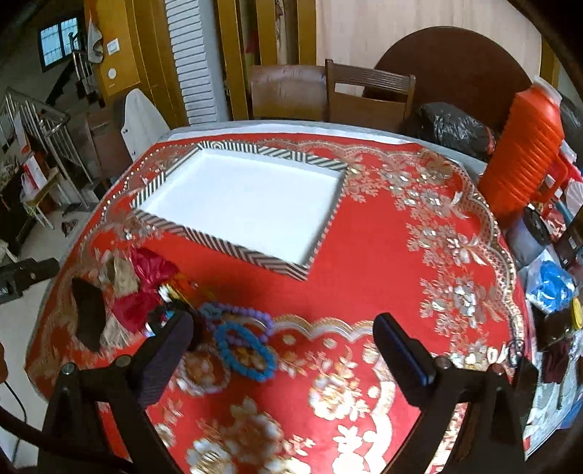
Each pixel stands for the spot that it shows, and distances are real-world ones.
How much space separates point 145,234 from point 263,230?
7.99 inches

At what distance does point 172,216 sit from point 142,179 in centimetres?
19.9

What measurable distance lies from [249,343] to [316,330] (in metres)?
0.072

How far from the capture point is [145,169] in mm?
454

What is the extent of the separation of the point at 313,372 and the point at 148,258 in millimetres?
236

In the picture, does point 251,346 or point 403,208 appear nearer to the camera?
point 251,346

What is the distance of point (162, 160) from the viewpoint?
47.4 centimetres

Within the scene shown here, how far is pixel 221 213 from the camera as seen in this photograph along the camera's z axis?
0.338 metres

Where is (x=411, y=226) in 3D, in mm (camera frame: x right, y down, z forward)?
(193, -20, 326)

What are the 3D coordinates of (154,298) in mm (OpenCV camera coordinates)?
(-166, 73, 230)

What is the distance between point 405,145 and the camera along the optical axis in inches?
19.48

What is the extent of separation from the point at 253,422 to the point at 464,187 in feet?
1.683

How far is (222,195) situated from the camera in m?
0.366

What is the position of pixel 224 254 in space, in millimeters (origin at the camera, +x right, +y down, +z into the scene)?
(-89, 22, 291)

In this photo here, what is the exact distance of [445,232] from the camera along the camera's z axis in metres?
0.319

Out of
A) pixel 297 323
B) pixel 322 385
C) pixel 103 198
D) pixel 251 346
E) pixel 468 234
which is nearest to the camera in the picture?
pixel 322 385

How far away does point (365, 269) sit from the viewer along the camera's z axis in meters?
0.276

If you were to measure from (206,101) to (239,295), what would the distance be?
110.6 cm

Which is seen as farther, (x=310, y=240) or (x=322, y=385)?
(x=310, y=240)

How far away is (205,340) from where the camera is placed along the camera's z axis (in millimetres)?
217

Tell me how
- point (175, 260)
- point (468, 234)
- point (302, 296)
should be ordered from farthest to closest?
point (468, 234), point (175, 260), point (302, 296)

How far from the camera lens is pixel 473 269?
0.271 meters

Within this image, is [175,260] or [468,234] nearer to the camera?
[175,260]
